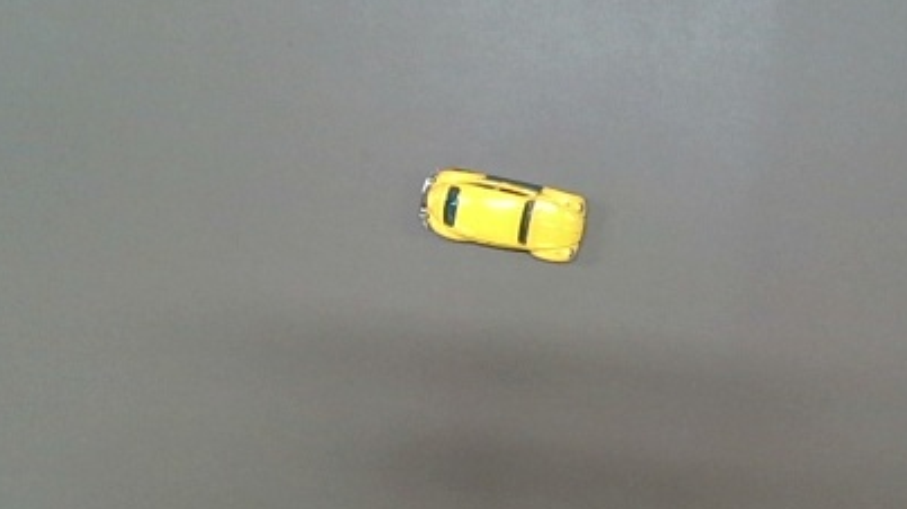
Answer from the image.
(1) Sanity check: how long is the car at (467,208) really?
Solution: approx. 10.8 centimetres
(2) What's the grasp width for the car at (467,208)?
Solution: approx. 4.5 centimetres
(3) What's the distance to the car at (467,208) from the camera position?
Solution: approx. 56.4 centimetres
